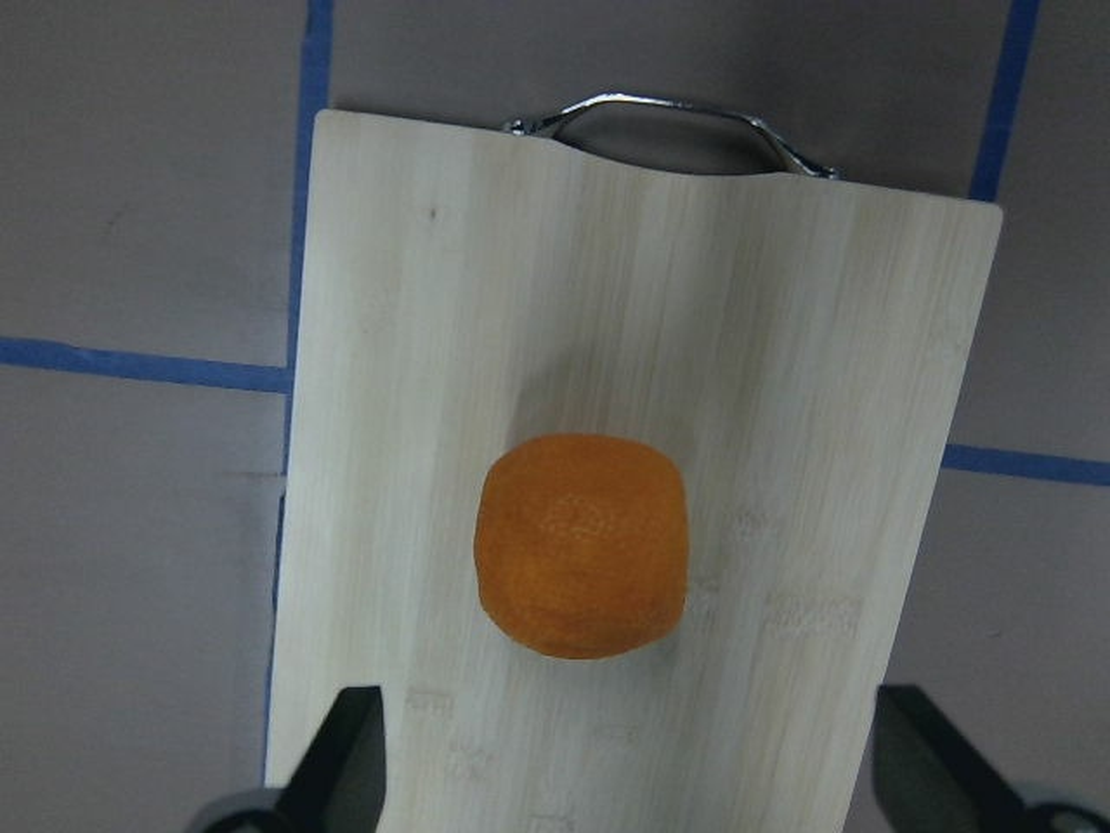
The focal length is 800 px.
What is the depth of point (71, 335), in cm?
26.3
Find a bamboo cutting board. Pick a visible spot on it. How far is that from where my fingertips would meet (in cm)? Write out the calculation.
Where the fingertips would meet: at (621, 707), depth ~ 16.0 cm
Bamboo cutting board: at (510, 290), depth ~ 25.4 cm
Forward = object depth - fingertip depth = 25.4 - 16.0 = 9.4 cm
Right of the fingertips ~ -2.8 cm
Down from the fingertips ~ -9.8 cm
Straight-line distance = sqrt(forward**2 + right**2 + down**2) = sqrt(9.4**2 + (-2.8)**2 + (-9.8)**2) = 13.9 cm
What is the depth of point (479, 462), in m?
0.265
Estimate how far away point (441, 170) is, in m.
0.246
